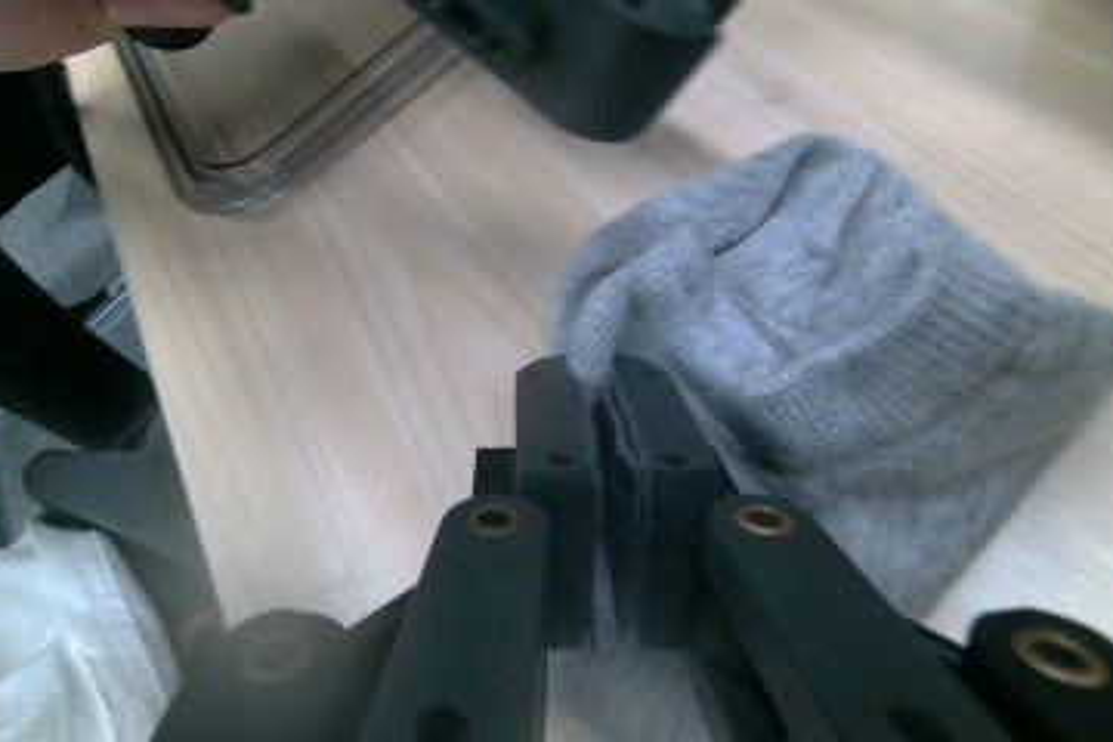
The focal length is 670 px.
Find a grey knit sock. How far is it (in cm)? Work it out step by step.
Position in the image: (891, 375)
Edges: (648, 204), (1034, 476)
Apparent size = sqrt((1034 - 648)^2 + (476 - 204)^2) = 472 px
Real size ≈ 6.4 cm
Depth = focal length * real size / apparent size = 670 * 6.4 / 472 = 9.1 cm
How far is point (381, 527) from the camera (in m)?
0.129
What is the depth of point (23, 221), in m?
1.547
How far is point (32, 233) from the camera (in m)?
1.519
